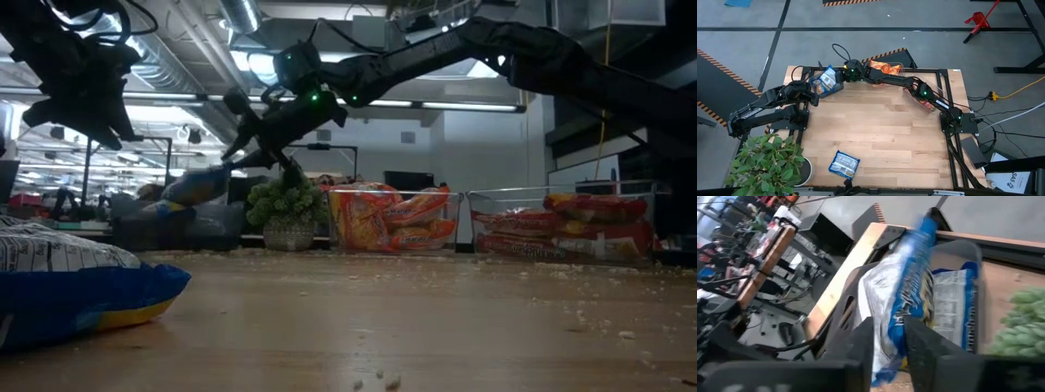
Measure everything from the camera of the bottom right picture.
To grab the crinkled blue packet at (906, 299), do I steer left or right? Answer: Pretty sure it's right.
